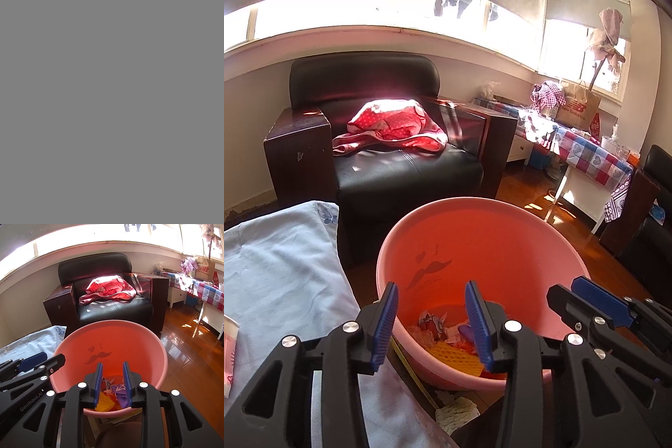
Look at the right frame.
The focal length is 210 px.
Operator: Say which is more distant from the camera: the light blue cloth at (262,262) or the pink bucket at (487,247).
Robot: The pink bucket lies farther out.
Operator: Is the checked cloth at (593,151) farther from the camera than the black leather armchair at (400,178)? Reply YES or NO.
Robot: YES
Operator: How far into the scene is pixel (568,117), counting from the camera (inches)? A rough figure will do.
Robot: Somewhere near 50 in.
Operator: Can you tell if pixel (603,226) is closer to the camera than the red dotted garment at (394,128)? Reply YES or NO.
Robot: NO
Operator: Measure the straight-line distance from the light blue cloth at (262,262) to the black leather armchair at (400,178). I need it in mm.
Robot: Around 505 mm, point to point.
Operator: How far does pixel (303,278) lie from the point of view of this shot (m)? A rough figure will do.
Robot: Close to 0.18 m.
